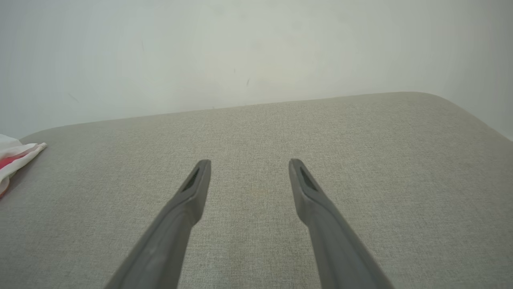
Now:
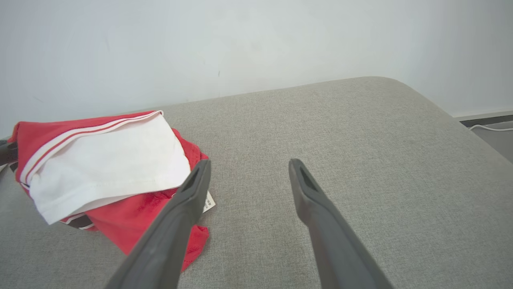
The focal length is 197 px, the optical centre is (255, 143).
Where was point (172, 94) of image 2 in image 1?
[200, 100]
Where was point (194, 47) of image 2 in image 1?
[226, 55]
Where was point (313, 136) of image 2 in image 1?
[353, 151]
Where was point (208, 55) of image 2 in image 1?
[239, 64]
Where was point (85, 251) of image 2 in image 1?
[99, 255]
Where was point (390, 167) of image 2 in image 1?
[447, 193]
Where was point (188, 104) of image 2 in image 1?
[216, 110]
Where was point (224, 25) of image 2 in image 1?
[257, 33]
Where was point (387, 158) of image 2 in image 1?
[443, 182]
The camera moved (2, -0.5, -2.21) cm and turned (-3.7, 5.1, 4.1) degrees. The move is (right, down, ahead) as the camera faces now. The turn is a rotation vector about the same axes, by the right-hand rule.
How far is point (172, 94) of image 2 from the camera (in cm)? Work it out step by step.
In image 1: (200, 100)
Lens distortion: small
Corrected for the turn = (200, 100) rotated by (3.7, -5.1, -4.1) degrees = (176, 90)
Disparity in x = 176 - 172 = 4 px, too small to triangulate
Estimated depth: about 58.4 cm
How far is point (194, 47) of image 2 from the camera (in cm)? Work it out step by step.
In image 1: (226, 55)
Lens distortion: small
Corrected for the turn = (226, 55) rotated by (3.7, -5.1, -4.1) degrees = (200, 40)
Disparity in y = 40 - 47 = -7 px, too small to triangulate
Estimated depth: about 50.4 cm
